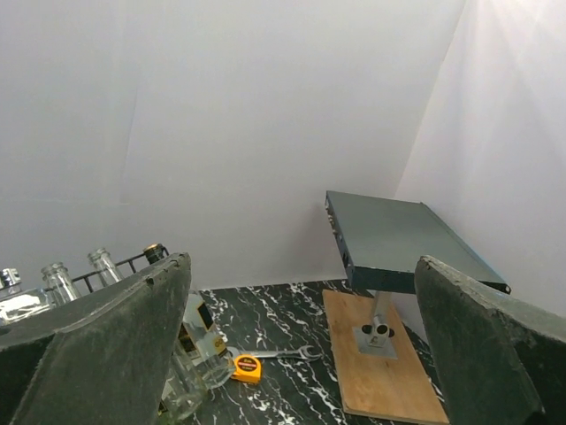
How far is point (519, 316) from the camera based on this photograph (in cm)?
8.1

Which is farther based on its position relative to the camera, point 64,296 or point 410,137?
point 410,137

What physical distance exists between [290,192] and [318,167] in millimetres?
102

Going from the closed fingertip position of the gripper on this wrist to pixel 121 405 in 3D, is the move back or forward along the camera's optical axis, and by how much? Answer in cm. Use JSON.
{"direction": "back", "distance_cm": 5.1}

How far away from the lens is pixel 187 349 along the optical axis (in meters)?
0.678

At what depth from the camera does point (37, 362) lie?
6.8 cm

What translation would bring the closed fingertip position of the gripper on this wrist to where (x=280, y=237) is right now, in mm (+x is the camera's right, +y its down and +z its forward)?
(-11, 51, 922)

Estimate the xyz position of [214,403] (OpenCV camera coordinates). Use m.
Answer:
(-0.122, 0.341, 0.686)

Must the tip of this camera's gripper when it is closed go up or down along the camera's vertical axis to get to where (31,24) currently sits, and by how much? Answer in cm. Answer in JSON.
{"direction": "up", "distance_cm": 32.6}

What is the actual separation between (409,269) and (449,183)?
43.9cm

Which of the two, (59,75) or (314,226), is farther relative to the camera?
(314,226)

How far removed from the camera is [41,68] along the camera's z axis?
26.64 inches

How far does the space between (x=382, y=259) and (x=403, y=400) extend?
1.062 ft

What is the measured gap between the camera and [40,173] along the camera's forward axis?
74.0cm

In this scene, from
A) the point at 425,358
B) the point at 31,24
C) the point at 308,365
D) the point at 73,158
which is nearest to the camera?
the point at 31,24

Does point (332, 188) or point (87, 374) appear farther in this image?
point (332, 188)

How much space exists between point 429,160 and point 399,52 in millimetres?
304

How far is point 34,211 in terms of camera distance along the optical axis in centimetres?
76.1

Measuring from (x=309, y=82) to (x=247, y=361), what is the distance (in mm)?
640

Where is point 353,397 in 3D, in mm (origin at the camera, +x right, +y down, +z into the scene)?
(142, 371, 755)

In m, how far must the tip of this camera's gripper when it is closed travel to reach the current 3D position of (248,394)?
0.662

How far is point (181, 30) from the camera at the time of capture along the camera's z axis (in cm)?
74.6

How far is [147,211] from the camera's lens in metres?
0.863

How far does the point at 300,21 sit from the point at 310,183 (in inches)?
15.65

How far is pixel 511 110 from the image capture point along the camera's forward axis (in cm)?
85.2

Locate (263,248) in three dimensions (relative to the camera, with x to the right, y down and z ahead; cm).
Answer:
(-5.2, 9.8, 105.7)

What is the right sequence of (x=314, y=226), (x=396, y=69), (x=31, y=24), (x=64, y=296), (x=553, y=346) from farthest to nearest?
1. (x=314, y=226)
2. (x=396, y=69)
3. (x=31, y=24)
4. (x=64, y=296)
5. (x=553, y=346)
